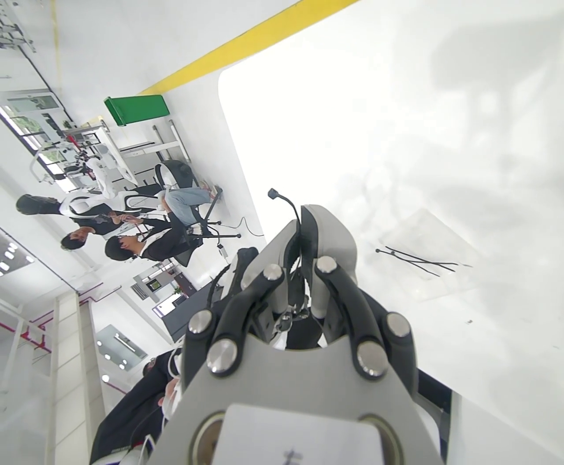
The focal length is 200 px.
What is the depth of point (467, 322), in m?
0.28
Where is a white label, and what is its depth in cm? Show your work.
Location: (255, 435)
Edges: (220, 434), (379, 434)
Size in pixels = 379 − 220 = 159 px
Real size ≈ 3.6 cm
Depth = focal length × real size / size in pixels = 200 × 3.6 / 159 = 4.5 cm
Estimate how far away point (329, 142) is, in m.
0.28
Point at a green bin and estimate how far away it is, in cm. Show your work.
Location: (126, 110)
Edges: (136, 96), (137, 121)
Size in pixels = √((137 − 136)² + (121 − 96)²) = 25 px
Real size ≈ 23.4 cm
Depth = focal length × real size / size in pixels = 200 × 23.4 / 25 = 187.2 cm
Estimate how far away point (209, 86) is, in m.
1.48
